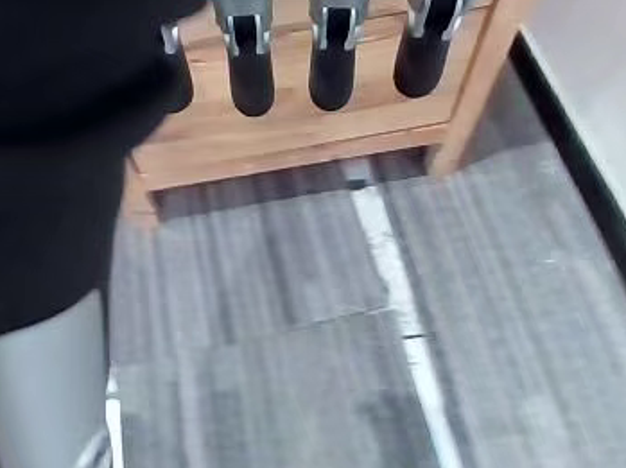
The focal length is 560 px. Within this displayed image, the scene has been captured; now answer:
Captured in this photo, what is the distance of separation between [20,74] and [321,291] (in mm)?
623

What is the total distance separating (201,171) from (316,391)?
0.284m

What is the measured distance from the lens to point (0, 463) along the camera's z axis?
7.7cm

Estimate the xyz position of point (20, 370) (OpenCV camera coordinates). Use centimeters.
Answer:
(-3.7, 1.7, 6.9)

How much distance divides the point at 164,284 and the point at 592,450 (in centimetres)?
48.3

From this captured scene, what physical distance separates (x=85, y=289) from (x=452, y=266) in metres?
0.644

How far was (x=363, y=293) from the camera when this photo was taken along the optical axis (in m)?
0.667

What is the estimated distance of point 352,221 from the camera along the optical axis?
0.715 metres

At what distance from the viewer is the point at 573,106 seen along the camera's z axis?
28.37 inches

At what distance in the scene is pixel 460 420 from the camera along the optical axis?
1.997 feet

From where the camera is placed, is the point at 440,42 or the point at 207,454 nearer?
the point at 440,42

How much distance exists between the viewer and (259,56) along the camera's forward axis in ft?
0.506

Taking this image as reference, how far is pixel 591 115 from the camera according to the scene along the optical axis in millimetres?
695

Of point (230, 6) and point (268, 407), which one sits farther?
point (268, 407)

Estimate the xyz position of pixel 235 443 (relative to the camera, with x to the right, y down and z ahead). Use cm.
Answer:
(-8.1, 21.8, 59.1)

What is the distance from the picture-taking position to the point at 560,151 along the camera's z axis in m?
0.758

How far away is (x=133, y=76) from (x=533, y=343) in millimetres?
654

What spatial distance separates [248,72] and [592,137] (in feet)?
2.124

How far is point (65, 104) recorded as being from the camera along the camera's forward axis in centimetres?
5.4

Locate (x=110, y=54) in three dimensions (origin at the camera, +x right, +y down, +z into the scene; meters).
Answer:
(-0.020, -0.018, 0.055)

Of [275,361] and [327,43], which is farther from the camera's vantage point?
[275,361]
